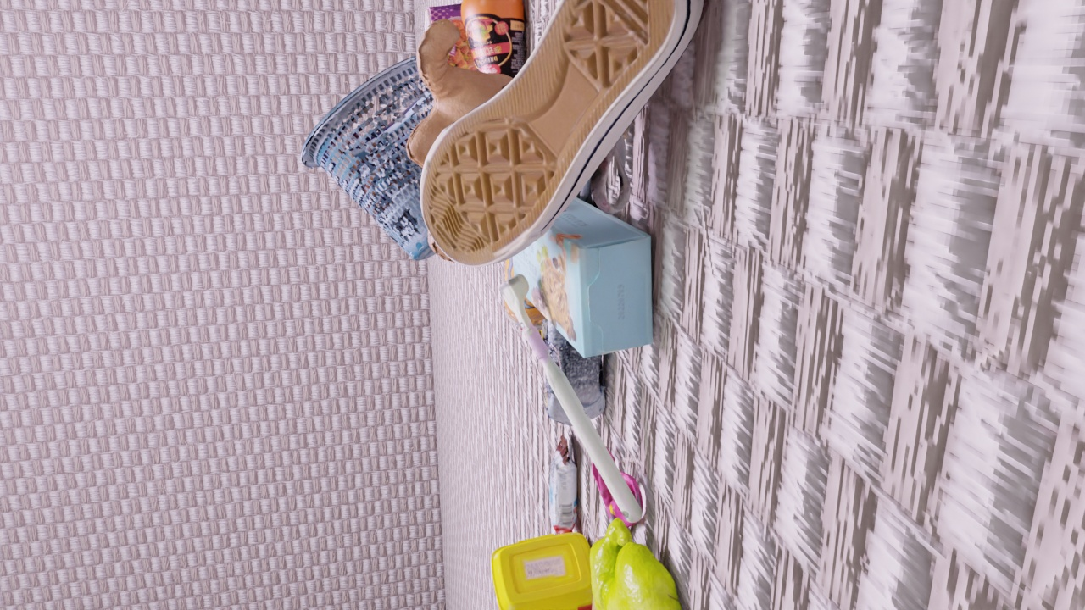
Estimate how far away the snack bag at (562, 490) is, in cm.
73.9
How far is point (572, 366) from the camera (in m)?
0.595
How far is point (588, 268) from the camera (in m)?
0.532
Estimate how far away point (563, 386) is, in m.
0.533
